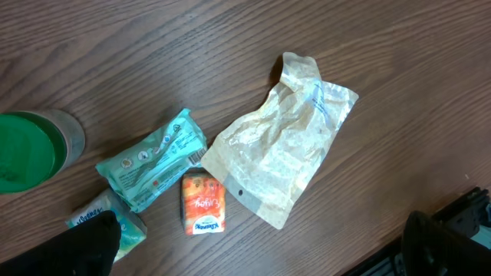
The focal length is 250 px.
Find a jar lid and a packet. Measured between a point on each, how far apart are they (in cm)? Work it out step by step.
Jar lid: pixel (28, 156), depth ≈ 20.1 cm
Packet: pixel (147, 168), depth ≈ 28.3 cm
Gap in the image plane ≈ 6.8 cm
Depth gap = 28.3 - 20.1 = 8.2 cm
Distance = √(gap in the image plane² + depth gap²) = √(6.8² + 8.2²) = 10.7 cm
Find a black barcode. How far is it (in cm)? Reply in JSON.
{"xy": [195, 158], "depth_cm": 30.0}
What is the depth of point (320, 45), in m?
0.350
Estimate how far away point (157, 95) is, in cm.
30.1
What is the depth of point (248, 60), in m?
0.325
